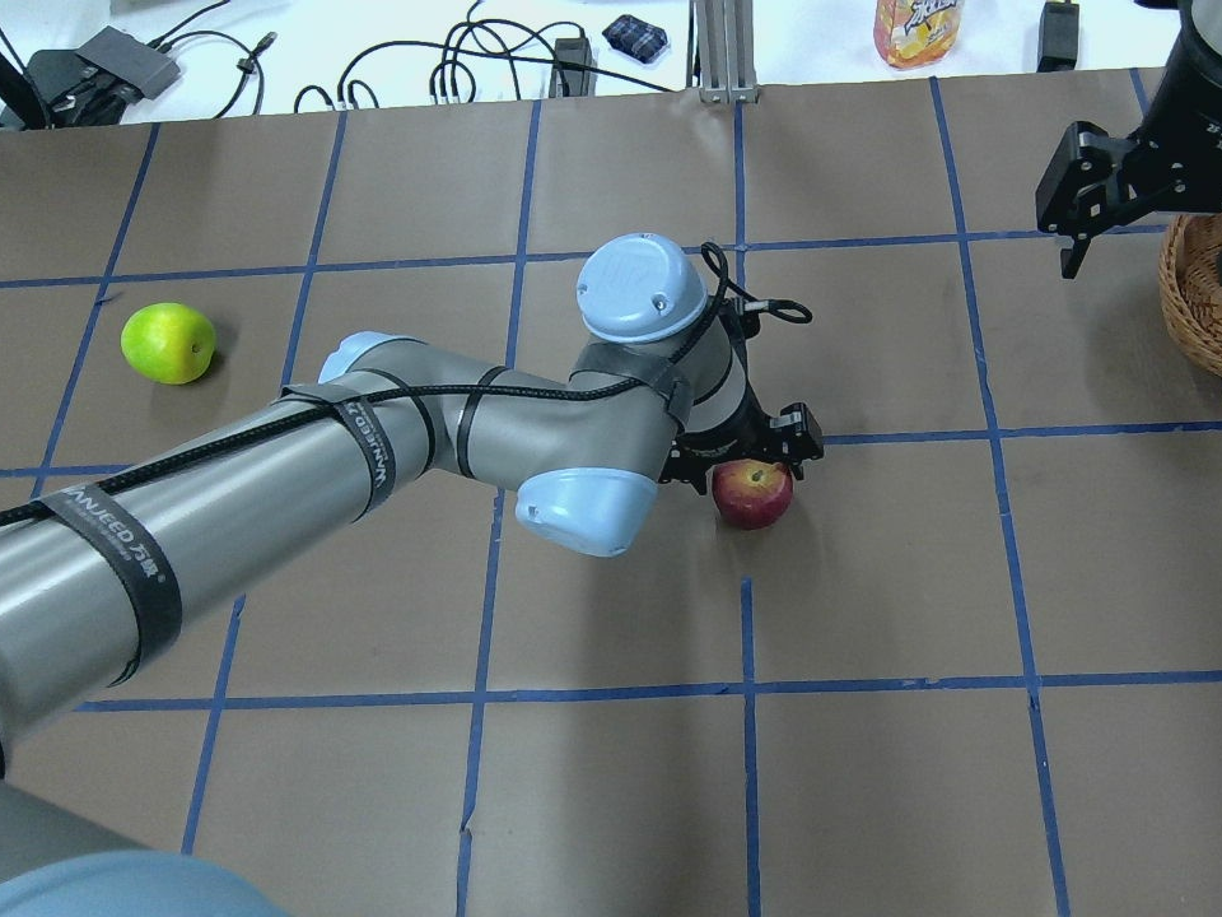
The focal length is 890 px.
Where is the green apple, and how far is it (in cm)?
(171, 343), 89.5 cm
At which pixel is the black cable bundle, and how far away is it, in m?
(561, 46), 1.209 m
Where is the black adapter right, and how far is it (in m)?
(1058, 24), 1.167 m
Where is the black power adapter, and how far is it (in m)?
(574, 68), 1.184 m
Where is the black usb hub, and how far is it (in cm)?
(94, 83), 122.8 cm
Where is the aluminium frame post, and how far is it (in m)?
(724, 28), 0.972 m
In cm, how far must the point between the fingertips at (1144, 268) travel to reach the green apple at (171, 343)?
88.7
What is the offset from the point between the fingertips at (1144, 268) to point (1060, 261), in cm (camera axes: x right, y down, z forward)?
-5.4, -0.3, -0.5
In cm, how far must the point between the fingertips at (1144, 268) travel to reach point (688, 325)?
28.4
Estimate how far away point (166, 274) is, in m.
1.009
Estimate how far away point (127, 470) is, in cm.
38.1
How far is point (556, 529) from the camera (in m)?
0.526
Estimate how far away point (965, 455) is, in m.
0.865
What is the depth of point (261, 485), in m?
0.411
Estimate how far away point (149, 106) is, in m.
1.229
